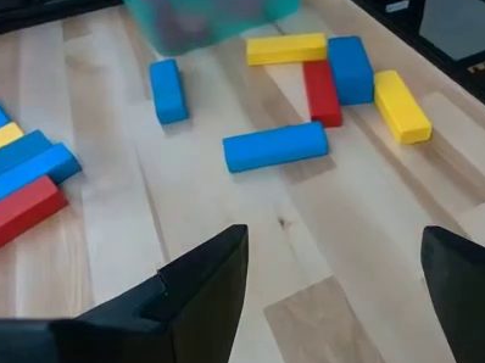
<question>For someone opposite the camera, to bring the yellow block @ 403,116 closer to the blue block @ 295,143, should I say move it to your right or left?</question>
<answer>Right.</answer>
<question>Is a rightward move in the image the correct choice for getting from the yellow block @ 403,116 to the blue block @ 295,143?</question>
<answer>No.</answer>
